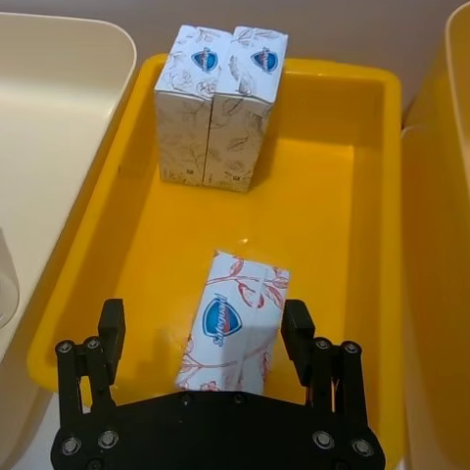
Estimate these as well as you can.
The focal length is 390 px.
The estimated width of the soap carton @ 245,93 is 3.3 centimeters.
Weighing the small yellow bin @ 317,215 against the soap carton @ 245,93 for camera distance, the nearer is the soap carton.
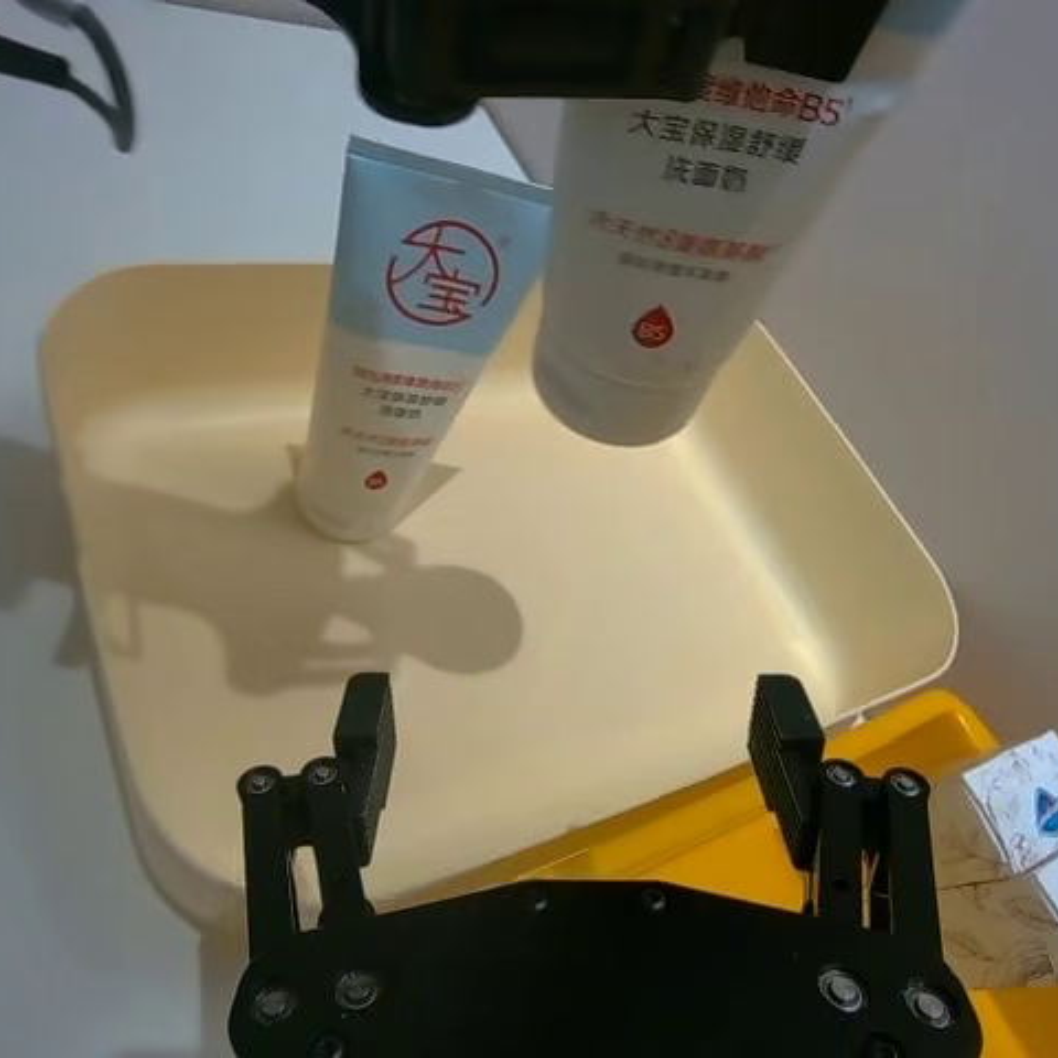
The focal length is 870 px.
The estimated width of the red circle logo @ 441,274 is 3.8 centimeters.
